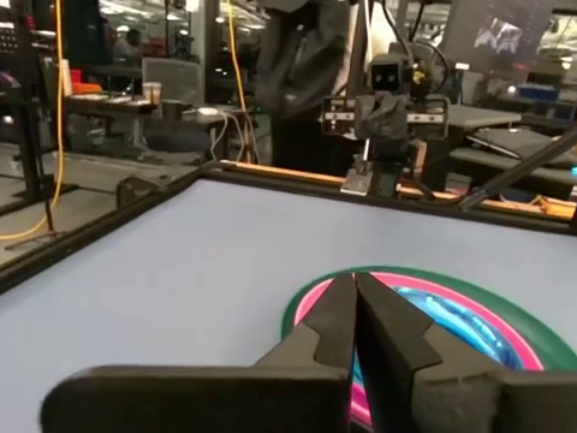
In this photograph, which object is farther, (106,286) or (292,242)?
(292,242)

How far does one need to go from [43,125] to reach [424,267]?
10.748 ft

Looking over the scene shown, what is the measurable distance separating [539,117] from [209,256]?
323.8 cm

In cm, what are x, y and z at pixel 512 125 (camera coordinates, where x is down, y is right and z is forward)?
(-30.2, 74.4, 123.9)

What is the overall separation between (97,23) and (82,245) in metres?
3.571

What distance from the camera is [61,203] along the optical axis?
283.2cm

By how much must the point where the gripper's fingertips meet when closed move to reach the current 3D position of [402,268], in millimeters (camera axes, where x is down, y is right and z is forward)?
(37, 108, 314)

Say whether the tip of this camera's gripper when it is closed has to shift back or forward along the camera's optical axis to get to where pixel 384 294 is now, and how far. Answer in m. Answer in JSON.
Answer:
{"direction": "back", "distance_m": 0.021}

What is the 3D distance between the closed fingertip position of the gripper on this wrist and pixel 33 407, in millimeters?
287

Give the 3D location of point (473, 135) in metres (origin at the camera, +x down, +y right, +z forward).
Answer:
(-0.230, 0.522, 1.066)

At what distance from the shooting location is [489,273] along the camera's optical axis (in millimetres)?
512

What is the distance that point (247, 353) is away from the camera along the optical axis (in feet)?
1.134

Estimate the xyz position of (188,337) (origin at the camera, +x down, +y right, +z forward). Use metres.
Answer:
(0.110, -0.091, 0.361)

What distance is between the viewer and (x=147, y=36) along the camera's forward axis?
3.455 metres

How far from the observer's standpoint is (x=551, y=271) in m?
0.529

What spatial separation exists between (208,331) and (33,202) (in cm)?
298.1

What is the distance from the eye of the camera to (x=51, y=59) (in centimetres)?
215.4

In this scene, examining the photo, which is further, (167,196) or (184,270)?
(167,196)

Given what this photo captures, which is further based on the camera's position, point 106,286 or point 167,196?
point 167,196

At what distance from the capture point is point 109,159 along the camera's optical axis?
389.6cm

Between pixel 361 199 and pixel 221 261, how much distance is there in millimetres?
341

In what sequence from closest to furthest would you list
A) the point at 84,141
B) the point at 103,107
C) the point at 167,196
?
the point at 167,196 < the point at 103,107 < the point at 84,141

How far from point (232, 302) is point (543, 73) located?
329.2 cm

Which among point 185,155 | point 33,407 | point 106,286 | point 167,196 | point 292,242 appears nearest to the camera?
point 33,407

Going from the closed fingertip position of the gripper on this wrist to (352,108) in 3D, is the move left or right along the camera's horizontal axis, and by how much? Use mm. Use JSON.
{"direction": "right", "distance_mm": 78}

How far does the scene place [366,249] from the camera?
55.4 centimetres

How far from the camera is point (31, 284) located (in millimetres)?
420
